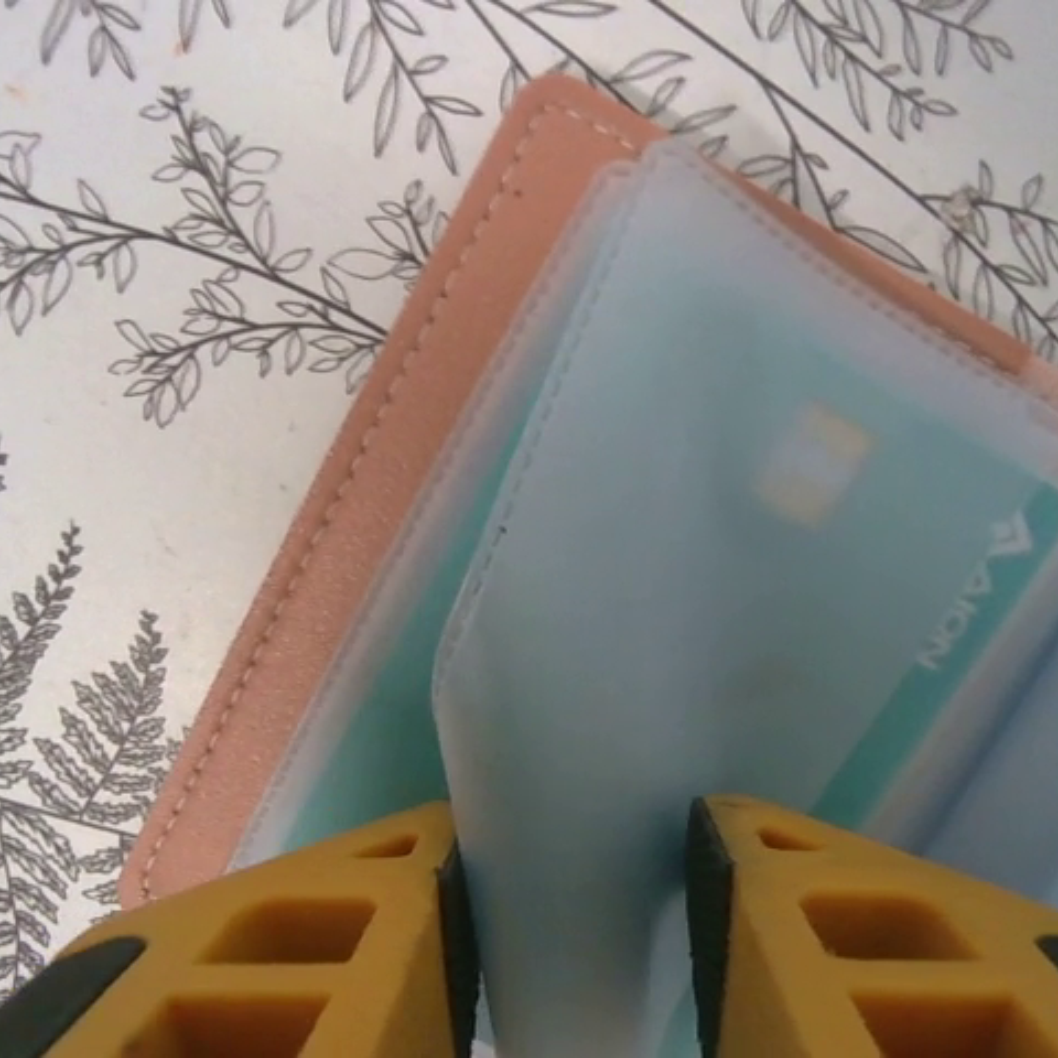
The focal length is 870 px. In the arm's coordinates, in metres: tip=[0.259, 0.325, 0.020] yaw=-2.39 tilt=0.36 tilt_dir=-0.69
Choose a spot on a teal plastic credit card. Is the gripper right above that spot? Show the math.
Teal plastic credit card: pixel (977, 574)
Where the gripper would land: (587, 843)
Error right in the picture ~ 0.040 m
Error up in the picture ~ 0.028 m
Picture right, in the arm's axes = (cos(yaw), sin(yaw)) = (cos(-2.39), sin(-2.39)) = (-0.731, -0.683)
Picture up, in the arm's axes = (-sin(yaw), cos(yaw)) = (0.683, -0.731)
Move = error right * picture right + error up * picture up = 0.040 * (-0.731, -0.683) + 0.028 * (0.683, -0.731) = (-0.010, -0.048) m
Target = tip + move = (0.259, 0.325) + (-0.010, -0.048) = (0.249, 0.277) m
Length of the move = sqrt((-0.010)**2 + (-0.048)**2) = 0.049 m
Lined up (within 0.02 m)? 0.049 >= 0.02, so no
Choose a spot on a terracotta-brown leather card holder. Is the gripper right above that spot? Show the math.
Terracotta-brown leather card holder: pixel (349, 532)
Where the gripper would land: (587, 843)
Error right in the picture ~ -0.027 m
Error up in the picture ~ 0.033 m
Picture right, in the arm's axes = (cos(yaw), sin(yaw)) = (cos(-2.39), sin(-2.39)) = (-0.731, -0.683)
Picture up, in the arm's axes = (-sin(yaw), cos(yaw)) = (0.683, -0.731)
Move = error right * picture right + error up * picture up = -0.027 * (-0.731, -0.683) + 0.033 * (0.683, -0.731) = (0.042, -0.006) m
Target = tip + move = (0.259, 0.325) + (0.042, -0.006) = (0.301, 0.319) m
Length of the move = sqrt(0.042**2 + (-0.006)**2) = 0.042 m
Lined up (within 0.02 m)? 0.042 >= 0.02, so no
